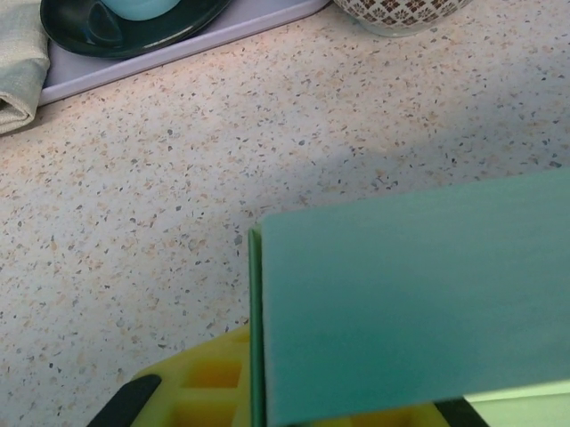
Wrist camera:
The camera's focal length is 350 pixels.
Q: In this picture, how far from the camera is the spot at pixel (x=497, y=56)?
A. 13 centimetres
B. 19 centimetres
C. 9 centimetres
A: B
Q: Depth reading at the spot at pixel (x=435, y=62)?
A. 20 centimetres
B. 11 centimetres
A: A
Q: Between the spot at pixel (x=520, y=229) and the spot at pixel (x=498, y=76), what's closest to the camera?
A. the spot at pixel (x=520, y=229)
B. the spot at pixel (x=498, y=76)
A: A
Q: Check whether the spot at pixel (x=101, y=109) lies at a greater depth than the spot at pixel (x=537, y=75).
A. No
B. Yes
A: B
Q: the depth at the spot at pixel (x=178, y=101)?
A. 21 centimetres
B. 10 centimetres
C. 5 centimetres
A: A
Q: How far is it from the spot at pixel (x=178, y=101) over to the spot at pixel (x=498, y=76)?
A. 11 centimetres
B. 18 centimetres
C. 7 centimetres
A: B
